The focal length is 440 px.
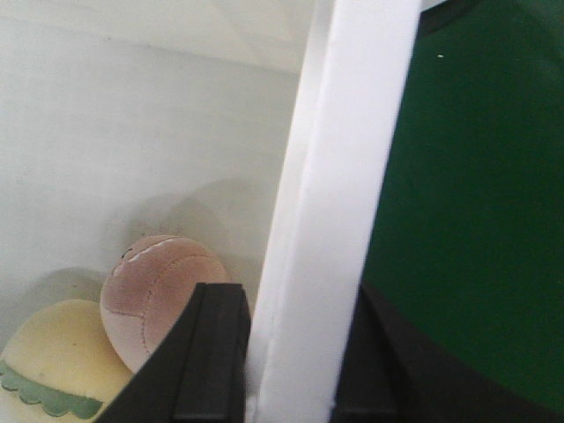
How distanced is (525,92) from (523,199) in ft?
0.379

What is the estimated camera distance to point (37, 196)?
1.023 ft

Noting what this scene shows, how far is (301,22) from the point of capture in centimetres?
18.4

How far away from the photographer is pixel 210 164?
30.2 centimetres

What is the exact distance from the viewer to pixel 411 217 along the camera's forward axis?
40.7 centimetres

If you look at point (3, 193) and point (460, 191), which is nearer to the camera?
point (3, 193)

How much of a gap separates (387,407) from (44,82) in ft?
1.050

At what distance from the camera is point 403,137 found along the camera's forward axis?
0.431 metres

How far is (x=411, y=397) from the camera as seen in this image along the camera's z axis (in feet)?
0.227

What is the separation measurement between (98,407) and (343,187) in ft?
0.694

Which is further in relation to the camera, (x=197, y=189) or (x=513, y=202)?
(x=513, y=202)

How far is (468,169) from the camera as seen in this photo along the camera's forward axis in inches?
16.49

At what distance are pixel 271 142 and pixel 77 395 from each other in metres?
0.184

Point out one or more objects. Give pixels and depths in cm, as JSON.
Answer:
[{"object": "round stitched pinkish ball", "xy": [154, 292], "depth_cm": 23.5}]

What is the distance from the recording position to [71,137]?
1.016 feet

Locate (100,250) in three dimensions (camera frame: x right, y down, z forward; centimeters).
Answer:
(-12.7, 3.7, 30.8)

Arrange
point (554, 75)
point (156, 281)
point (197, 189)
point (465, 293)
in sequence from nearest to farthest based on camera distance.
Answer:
1. point (156, 281)
2. point (197, 189)
3. point (465, 293)
4. point (554, 75)

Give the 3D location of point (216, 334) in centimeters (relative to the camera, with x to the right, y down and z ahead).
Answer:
(-1.4, 2.8, 9.1)
